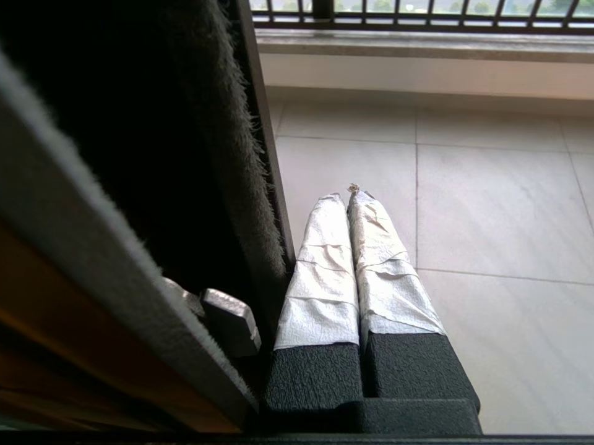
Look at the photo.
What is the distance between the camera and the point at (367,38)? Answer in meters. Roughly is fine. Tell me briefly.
Looks like 1.5 m.
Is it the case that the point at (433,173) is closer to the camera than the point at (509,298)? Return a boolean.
false
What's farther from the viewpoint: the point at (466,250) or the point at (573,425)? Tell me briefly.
The point at (466,250) sits farther back.
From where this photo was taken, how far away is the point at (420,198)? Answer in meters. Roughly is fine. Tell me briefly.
Estimated at 1.4 m.
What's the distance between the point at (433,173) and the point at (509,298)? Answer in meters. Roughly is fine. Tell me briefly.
Looks like 0.5 m.
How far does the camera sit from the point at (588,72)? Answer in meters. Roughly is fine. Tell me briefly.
The depth is 1.5 m.
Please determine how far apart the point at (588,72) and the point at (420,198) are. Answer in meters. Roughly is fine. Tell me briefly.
Looks like 0.8 m.
